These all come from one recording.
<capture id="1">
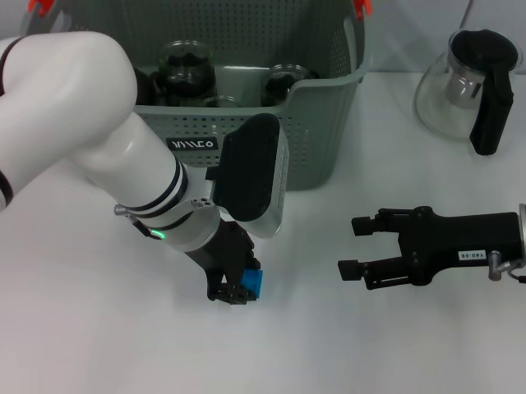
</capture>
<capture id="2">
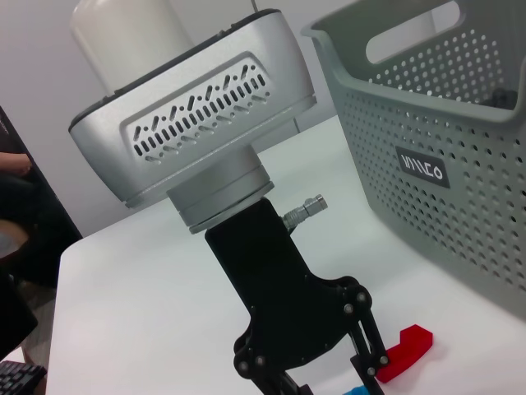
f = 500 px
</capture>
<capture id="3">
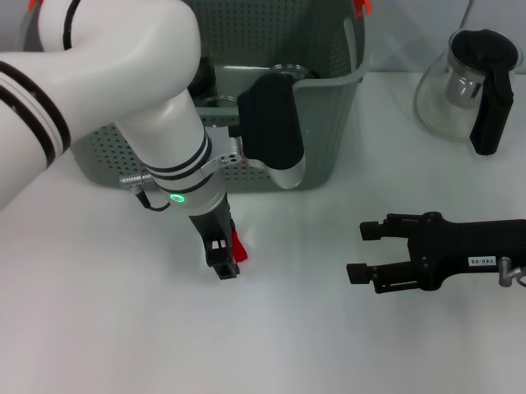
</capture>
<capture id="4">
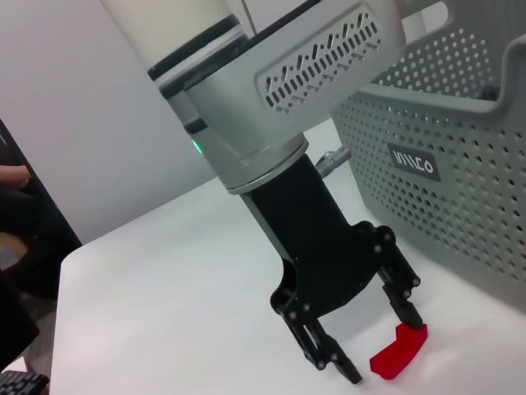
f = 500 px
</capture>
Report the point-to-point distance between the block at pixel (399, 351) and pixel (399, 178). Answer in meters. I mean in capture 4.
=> Approximately 0.129 metres
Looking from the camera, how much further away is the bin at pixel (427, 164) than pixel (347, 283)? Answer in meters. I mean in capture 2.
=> Approximately 0.059 metres
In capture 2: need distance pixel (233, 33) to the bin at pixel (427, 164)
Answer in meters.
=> Approximately 0.174 metres
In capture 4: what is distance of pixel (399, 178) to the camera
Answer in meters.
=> Approximately 0.387 metres
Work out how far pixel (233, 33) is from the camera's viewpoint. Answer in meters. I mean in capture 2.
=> Approximately 0.221 metres
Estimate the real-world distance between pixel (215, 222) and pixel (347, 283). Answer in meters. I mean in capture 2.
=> Approximately 0.082 metres
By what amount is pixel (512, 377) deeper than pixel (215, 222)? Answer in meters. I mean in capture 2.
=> Approximately 0.043 metres
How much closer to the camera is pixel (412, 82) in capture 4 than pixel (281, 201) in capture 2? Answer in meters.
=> 0.080 metres
